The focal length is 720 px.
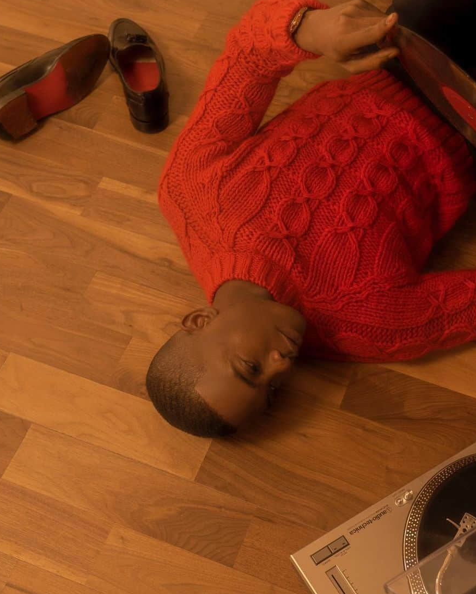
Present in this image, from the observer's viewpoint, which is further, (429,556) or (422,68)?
(422,68)

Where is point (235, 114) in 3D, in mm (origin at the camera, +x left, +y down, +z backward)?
(4, -277, -1106)

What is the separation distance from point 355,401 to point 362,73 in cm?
53

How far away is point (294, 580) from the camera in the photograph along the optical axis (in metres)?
1.04

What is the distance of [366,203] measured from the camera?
1.05 metres

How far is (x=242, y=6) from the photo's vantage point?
1.48 meters

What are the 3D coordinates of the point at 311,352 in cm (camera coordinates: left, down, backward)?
(-11, 9, -113)

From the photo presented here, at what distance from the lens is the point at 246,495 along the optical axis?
1099 mm

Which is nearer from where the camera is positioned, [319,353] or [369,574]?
[369,574]

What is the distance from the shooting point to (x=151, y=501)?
3.63 ft

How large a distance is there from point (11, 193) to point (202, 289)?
0.42m

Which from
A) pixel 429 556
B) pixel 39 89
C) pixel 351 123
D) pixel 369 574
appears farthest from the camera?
pixel 39 89

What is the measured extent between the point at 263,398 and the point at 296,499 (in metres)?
0.21

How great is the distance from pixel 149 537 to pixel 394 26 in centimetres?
80

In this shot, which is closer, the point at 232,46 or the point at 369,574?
the point at 369,574

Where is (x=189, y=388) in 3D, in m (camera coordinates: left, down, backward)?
(0.06, 0.12, -0.97)

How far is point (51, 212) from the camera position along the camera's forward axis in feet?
4.32

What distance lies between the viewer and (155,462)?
1.13 m

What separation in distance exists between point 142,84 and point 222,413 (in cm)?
73

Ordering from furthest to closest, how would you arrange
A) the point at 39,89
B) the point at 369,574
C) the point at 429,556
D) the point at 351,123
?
the point at 39,89, the point at 351,123, the point at 369,574, the point at 429,556

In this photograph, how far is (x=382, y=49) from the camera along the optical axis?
3.13ft

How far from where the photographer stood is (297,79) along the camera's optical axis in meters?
1.40

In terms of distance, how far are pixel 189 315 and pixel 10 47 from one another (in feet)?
2.60
